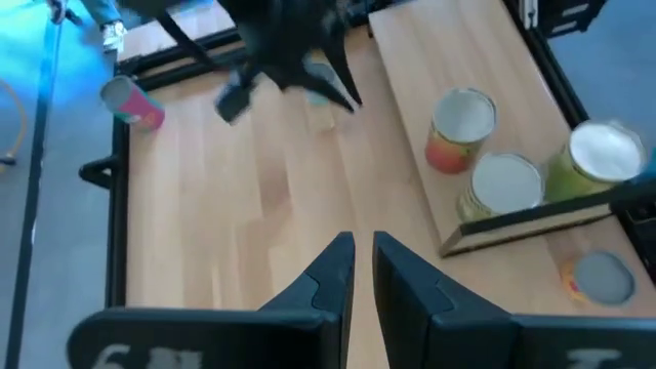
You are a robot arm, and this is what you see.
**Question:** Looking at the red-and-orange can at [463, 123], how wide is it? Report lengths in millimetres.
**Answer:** About 62 millimetres.

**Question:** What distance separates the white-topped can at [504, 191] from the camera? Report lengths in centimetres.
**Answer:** About 32.8 centimetres.

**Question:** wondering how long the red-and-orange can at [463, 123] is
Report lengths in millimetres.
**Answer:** 107 millimetres.

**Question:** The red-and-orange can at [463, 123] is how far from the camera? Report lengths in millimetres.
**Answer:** That's 358 millimetres.

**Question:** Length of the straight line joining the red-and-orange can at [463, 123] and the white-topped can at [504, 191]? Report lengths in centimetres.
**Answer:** Roughly 8.4 centimetres.

